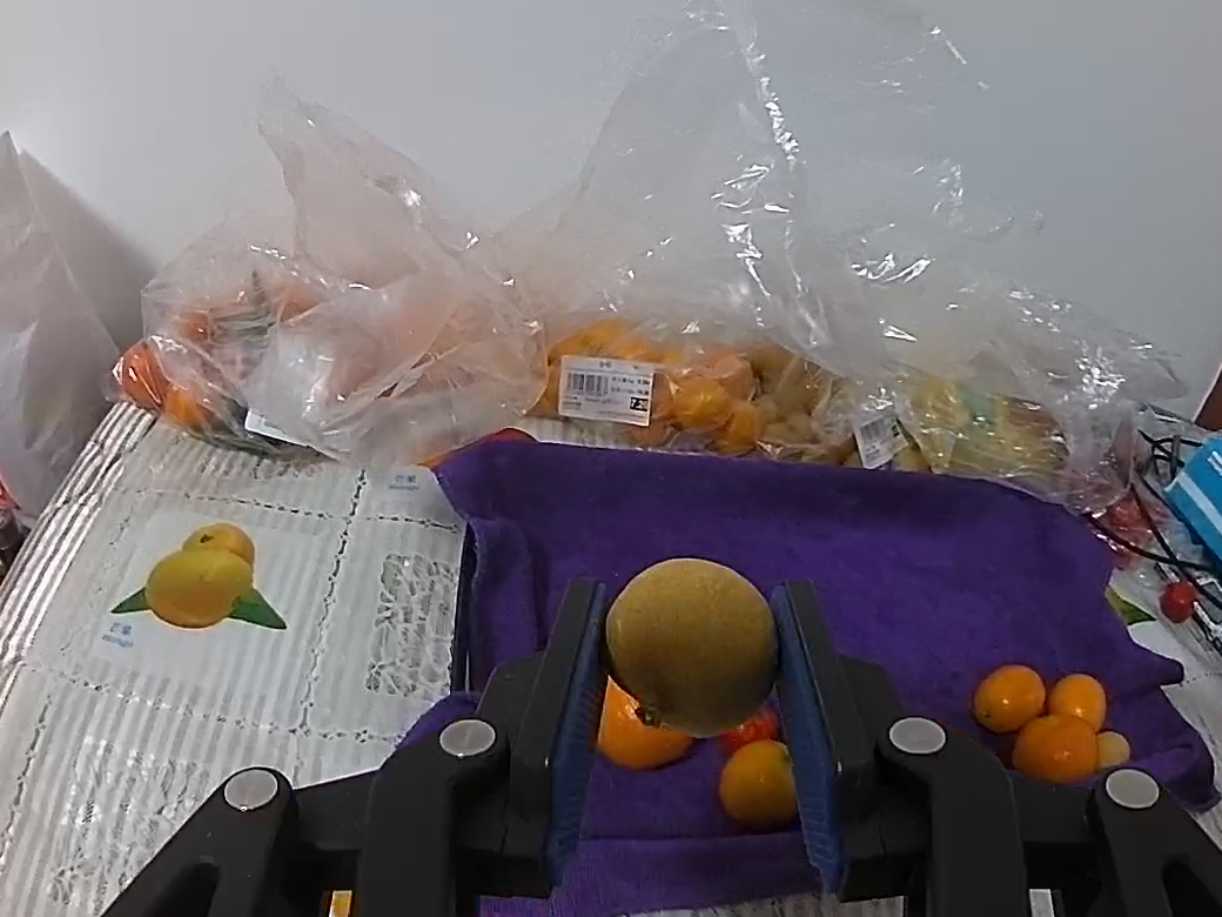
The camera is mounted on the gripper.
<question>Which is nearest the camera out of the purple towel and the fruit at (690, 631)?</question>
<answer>The fruit</answer>
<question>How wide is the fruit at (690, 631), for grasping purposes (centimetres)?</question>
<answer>2.5 centimetres</answer>
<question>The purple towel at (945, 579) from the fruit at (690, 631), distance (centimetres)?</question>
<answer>31.9 centimetres</answer>
